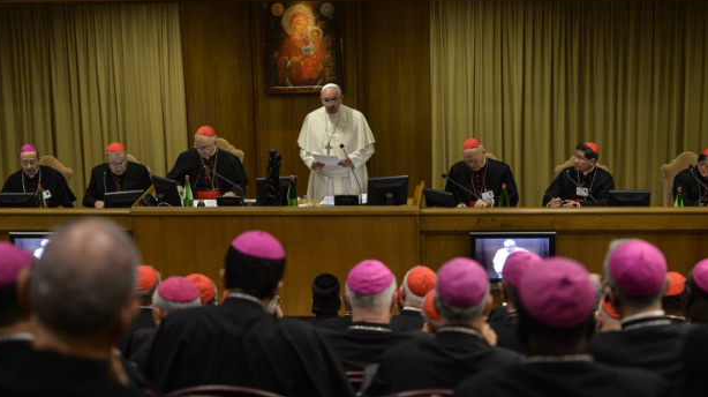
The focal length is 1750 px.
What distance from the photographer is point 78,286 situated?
11.5 ft

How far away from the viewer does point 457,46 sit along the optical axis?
63.1 feet

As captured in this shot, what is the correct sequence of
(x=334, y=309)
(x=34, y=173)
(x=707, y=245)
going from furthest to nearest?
1. (x=34, y=173)
2. (x=707, y=245)
3. (x=334, y=309)

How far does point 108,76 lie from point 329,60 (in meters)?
2.67

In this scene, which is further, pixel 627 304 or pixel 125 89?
pixel 125 89

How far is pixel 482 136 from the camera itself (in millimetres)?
19548

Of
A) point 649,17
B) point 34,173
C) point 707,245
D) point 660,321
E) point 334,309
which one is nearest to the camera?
point 660,321

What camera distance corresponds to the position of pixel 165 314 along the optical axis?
276 inches

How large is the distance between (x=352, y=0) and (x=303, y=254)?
232 inches

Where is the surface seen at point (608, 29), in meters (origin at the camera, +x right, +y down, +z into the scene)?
(2.78, -1.84, 19.11)

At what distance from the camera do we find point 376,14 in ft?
63.4

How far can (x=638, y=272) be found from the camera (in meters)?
5.65

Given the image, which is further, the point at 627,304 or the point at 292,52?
the point at 292,52

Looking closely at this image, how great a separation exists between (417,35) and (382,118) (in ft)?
3.41

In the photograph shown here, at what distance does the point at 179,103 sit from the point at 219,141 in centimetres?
263

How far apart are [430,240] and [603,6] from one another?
766 cm

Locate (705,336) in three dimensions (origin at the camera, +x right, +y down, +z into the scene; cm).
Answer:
(93, 37, 465)

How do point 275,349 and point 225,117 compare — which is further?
point 225,117

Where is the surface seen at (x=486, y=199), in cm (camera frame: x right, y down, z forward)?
(107, 0, 1417)

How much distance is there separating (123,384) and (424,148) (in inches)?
635

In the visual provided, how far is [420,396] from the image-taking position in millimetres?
5113

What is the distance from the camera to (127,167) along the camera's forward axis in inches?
652

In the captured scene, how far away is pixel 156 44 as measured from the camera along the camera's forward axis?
19.6 meters
